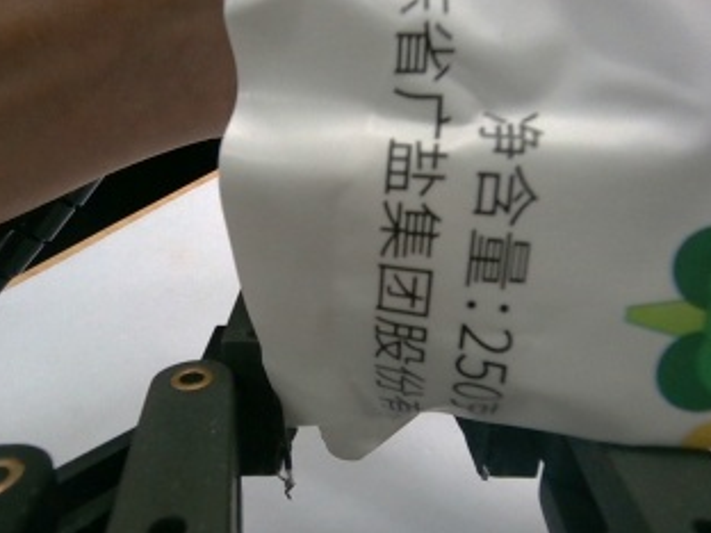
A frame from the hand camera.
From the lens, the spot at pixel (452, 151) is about 2.1 in away.
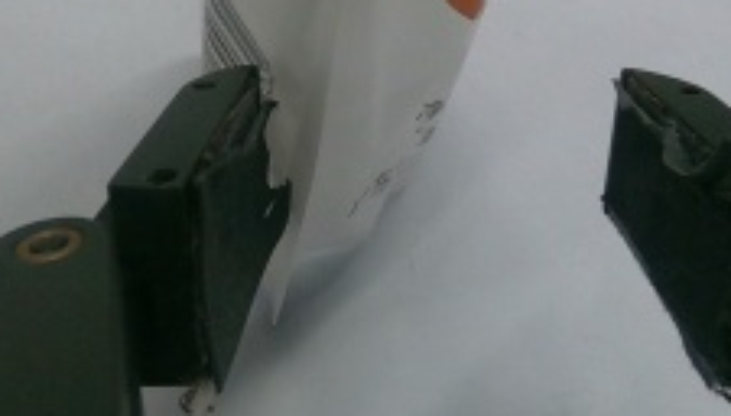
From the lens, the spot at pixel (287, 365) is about 4.8 in away.
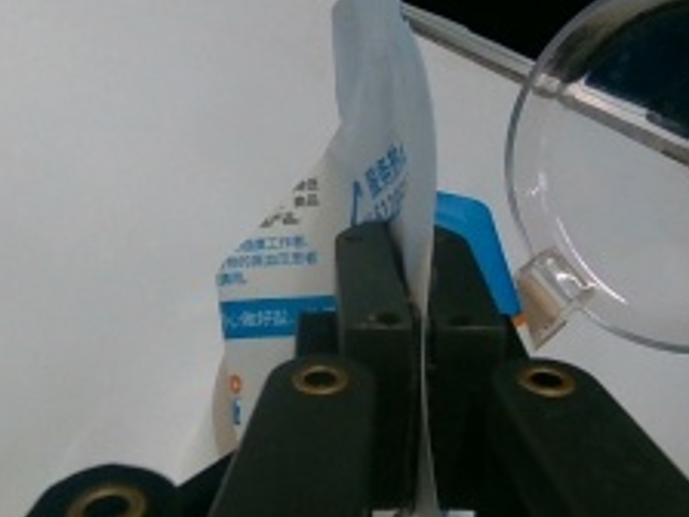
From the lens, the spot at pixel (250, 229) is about 11.0 in away.
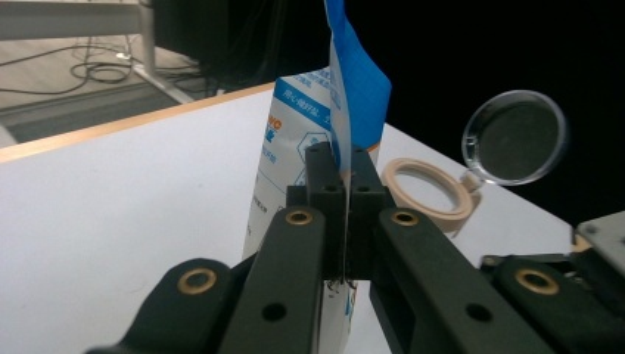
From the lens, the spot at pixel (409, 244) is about 2.7 in away.
